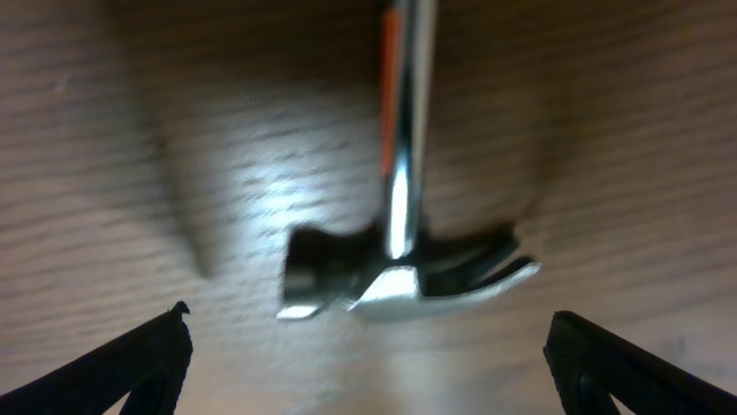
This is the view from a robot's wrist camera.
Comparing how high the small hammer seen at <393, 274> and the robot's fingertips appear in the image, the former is higher.
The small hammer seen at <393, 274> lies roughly 2 centimeters from the fingertips.
